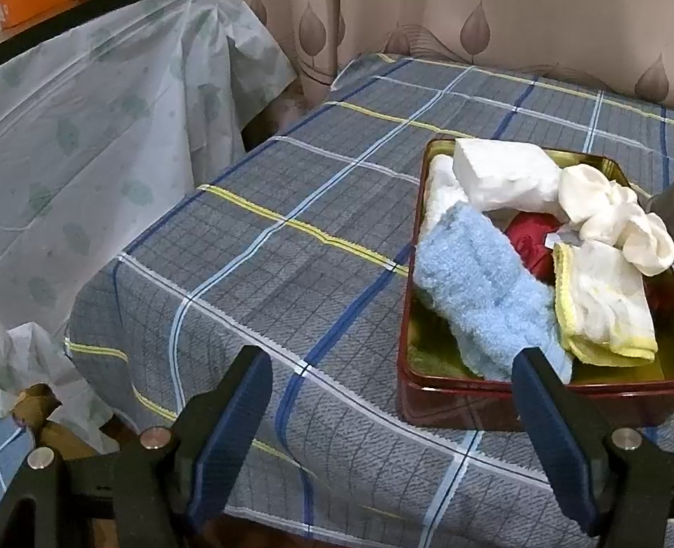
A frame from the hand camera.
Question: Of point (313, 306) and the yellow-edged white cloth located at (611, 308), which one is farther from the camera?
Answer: Point (313, 306).

